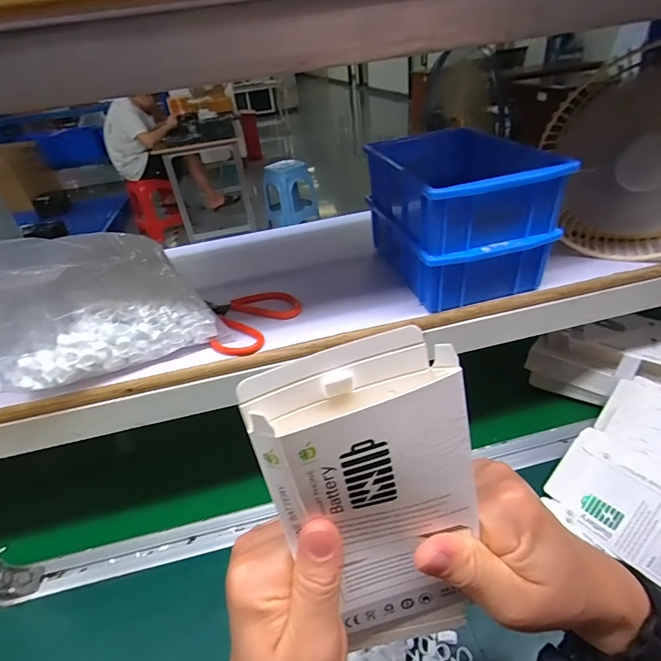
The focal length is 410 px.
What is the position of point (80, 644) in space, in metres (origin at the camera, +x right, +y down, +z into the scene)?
(-0.266, 0.334, 0.437)

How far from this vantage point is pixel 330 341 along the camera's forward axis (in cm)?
39.1

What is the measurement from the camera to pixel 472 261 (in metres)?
0.365

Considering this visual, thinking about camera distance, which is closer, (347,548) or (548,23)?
(347,548)

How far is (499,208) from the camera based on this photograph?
34.6 centimetres

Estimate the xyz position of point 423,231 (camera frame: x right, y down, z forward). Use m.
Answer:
(0.083, -0.088, 0.367)

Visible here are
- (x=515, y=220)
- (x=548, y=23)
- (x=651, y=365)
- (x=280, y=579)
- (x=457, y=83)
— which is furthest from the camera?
(x=457, y=83)

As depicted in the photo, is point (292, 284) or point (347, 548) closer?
point (347, 548)

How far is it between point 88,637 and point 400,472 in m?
0.480

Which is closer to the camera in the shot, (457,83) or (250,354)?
(250,354)

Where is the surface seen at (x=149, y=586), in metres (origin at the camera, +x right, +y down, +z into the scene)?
(-0.213, 0.301, 0.483)

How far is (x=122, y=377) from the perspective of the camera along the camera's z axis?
368mm

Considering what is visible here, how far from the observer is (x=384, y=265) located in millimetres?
530

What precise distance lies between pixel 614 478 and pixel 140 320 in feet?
1.673

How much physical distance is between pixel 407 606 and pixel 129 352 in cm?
29.0

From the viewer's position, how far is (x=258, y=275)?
0.606m

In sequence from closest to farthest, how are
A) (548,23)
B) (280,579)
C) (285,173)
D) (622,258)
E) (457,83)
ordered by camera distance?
(280,579), (548,23), (622,258), (457,83), (285,173)

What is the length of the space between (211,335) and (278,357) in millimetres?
66

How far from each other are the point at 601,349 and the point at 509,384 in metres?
0.137

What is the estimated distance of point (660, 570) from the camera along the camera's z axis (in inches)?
15.54

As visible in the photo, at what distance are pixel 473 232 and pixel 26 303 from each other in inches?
16.63

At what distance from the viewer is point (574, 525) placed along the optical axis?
438 mm

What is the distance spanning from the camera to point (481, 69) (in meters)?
1.007
